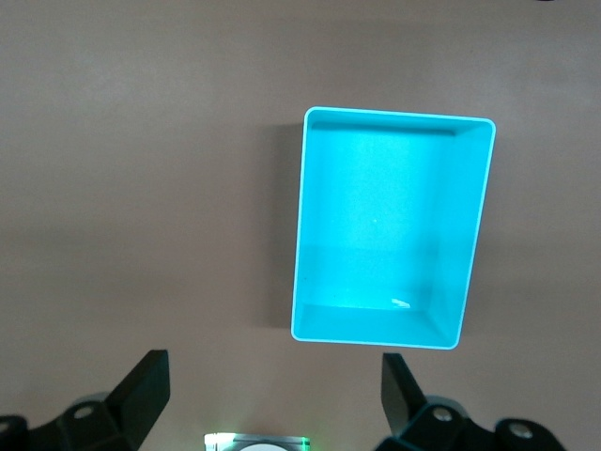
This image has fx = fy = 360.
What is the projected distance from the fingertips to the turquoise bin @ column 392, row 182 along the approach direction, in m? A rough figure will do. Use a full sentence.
Only counting the approach direction, the turquoise bin @ column 392, row 182 is forward of the fingertip plane by 0.41 metres.

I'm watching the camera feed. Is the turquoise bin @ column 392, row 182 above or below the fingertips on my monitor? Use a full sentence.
In the photo, the turquoise bin @ column 392, row 182 is above the fingertips.

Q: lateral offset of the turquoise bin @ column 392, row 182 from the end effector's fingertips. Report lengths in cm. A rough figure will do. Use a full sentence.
The lateral offset of the turquoise bin @ column 392, row 182 from the gripper fingertips is 15 centimetres to the right.

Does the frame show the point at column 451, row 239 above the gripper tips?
Yes.

